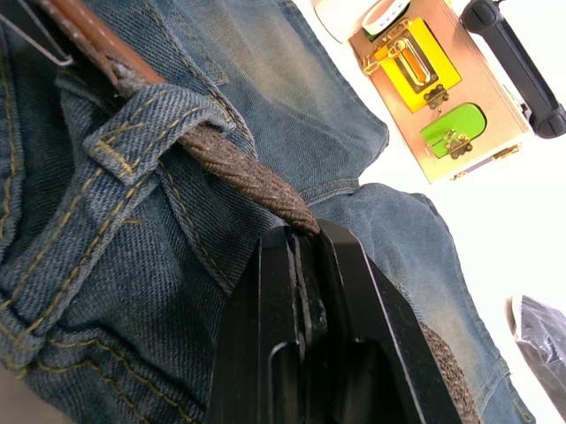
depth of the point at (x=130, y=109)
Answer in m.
0.07 m
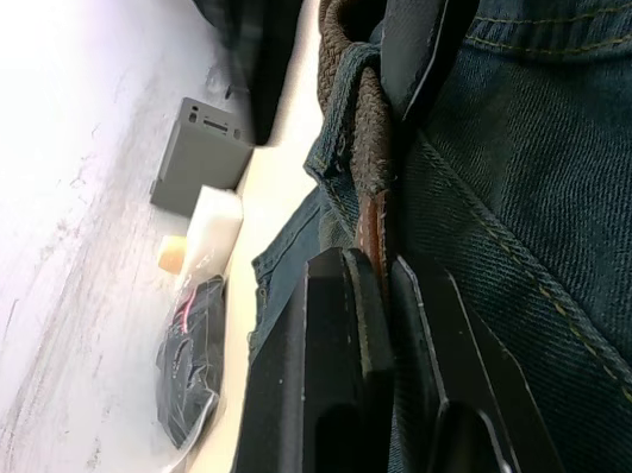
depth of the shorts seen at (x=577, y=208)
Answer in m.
0.09 m
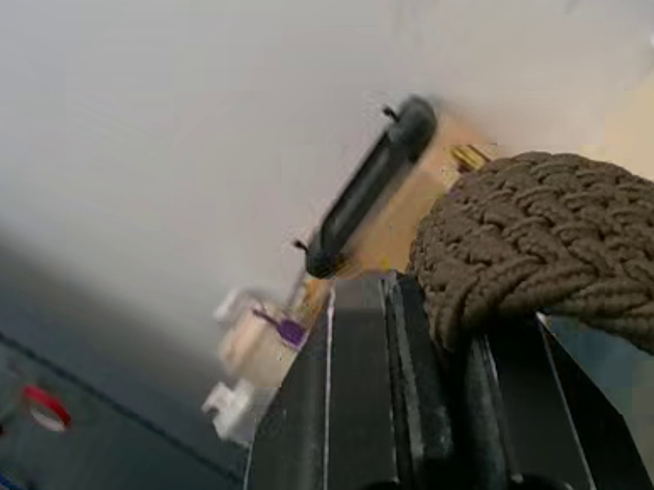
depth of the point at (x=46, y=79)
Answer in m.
0.82 m
